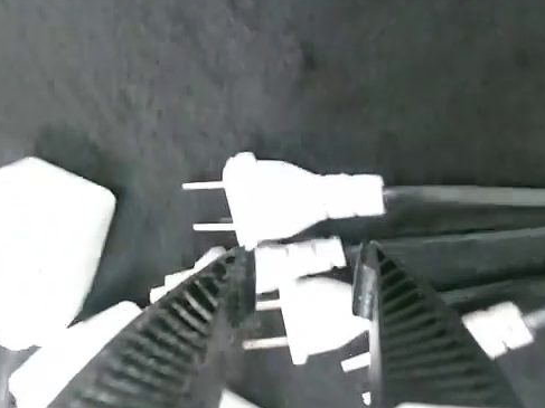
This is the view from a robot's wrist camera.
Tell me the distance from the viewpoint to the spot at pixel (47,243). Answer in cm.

14.1 cm

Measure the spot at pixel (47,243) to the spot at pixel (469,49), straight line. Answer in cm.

11.9 cm

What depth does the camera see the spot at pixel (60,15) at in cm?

13.7 cm

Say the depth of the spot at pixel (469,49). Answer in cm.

11.9 cm

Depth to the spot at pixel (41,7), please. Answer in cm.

13.7 cm

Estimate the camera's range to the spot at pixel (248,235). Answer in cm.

13.9 cm

